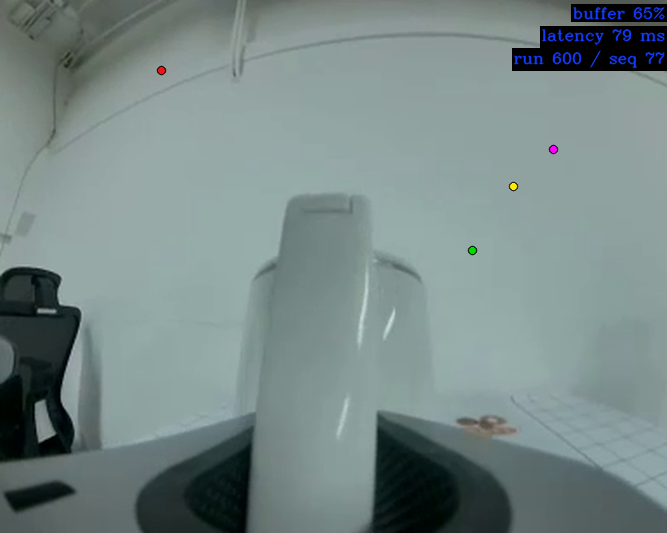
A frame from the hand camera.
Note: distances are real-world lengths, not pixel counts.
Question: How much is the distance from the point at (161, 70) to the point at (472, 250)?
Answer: About 67.4 inches.

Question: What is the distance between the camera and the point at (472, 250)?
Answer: About 27.5 inches.

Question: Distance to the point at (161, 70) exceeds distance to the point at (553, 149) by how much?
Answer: About 14.9 inches.

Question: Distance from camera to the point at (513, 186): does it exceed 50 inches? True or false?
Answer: False.

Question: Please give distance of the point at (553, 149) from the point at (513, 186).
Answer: About 9.6 inches.

